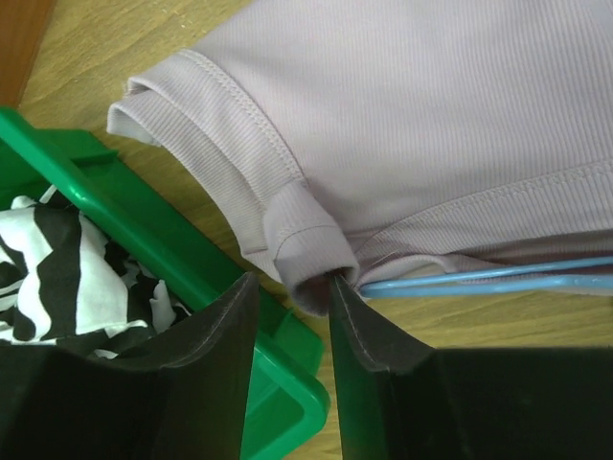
> Check if the spot at pixel (448, 115) is closer to camera than the spot at pixel (184, 300). (yes/no)
yes
> How far back from the lens is the spot at pixel (101, 166) in centimeters? Answer in a sentence.
The camera is 22.2 cm from the spot at pixel (101, 166).
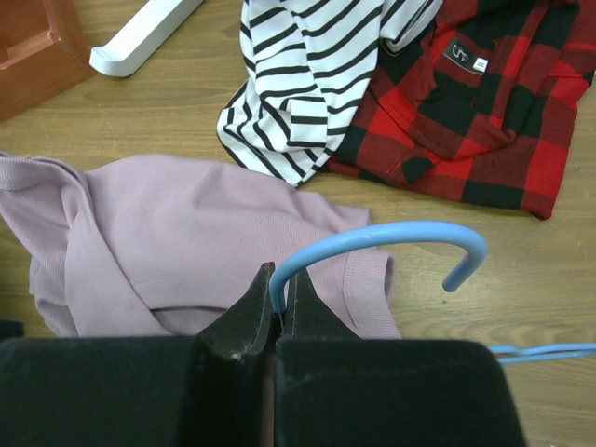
> Check if the spot at pixel (303, 140) is closer to camera than the spot at pixel (243, 321). (yes/no)
no
> How far back from the lens is the spot at pixel (203, 203) in centimeters? Answer in a sentence.
The camera is 27.4 cm from the spot at pixel (203, 203).
